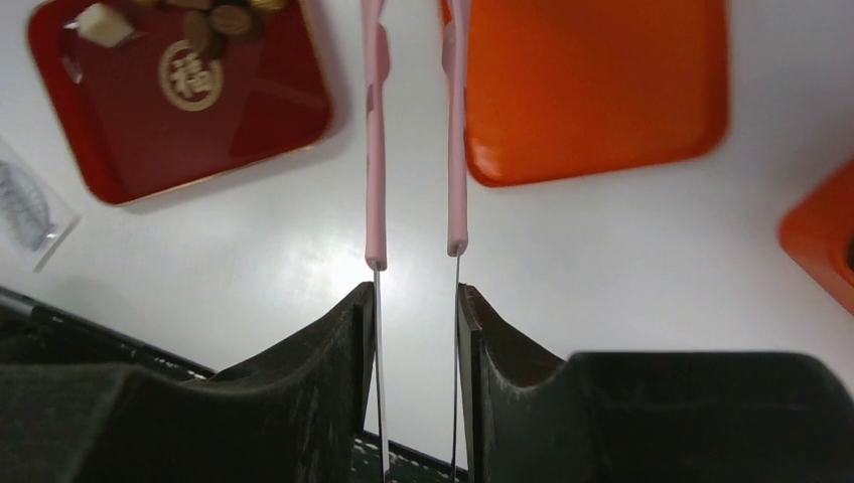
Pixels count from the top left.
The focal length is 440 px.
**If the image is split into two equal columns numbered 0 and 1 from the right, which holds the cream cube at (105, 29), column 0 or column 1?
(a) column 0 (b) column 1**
(b) column 1

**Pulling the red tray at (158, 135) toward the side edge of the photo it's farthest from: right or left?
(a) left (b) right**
(b) right

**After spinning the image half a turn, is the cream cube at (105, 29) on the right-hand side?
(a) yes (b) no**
(a) yes

